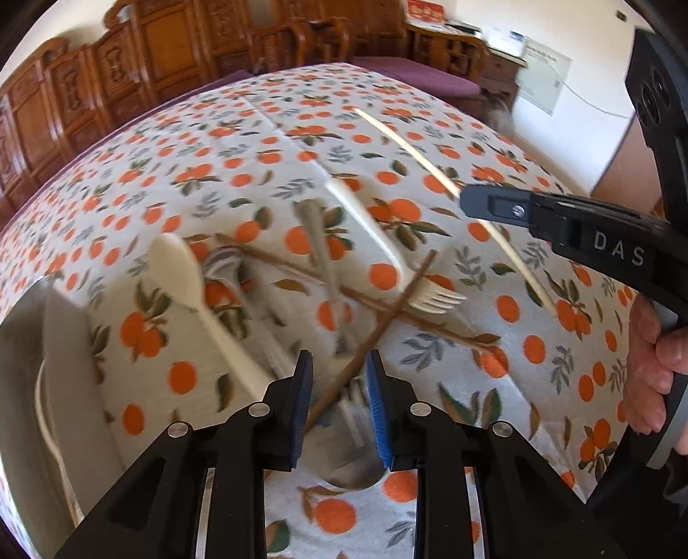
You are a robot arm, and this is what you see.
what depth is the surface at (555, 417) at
12.0 centimetres
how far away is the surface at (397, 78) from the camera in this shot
70.2 centimetres
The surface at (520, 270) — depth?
18.3 centimetres
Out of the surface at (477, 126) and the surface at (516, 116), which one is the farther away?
the surface at (516, 116)
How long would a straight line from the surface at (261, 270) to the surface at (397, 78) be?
87.5 centimetres
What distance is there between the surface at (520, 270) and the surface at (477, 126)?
27.7 centimetres
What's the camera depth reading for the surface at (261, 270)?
17.5 centimetres
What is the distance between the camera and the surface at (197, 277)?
16.4 centimetres
